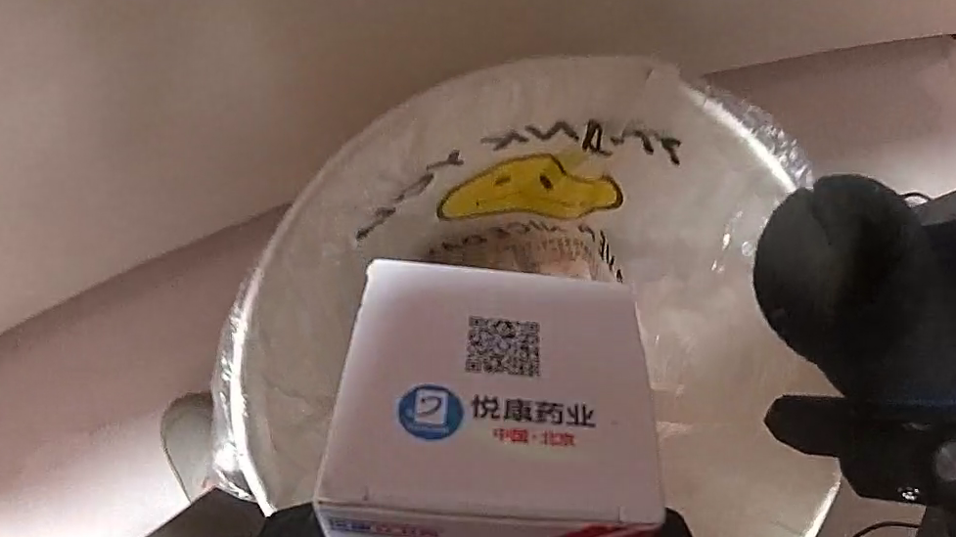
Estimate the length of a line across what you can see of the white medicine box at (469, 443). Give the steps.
Real size ≈ 4.2 cm
Edge pixels: (329, 430), (658, 462)
Size in the image = √((658 - 329)² + (462 - 430)²) = 331 px
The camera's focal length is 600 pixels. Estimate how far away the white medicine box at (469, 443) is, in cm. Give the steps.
Depth = focal length × real size / size in the image = 600 × 4.2 / 331 = 7.6 cm
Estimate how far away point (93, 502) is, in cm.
44.9
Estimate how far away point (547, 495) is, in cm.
6.9
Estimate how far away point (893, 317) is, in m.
0.076
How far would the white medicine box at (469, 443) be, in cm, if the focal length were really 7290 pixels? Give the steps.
Depth = focal length × real size / size in the image = 7290 × 4.2 / 331 = 92.5 cm
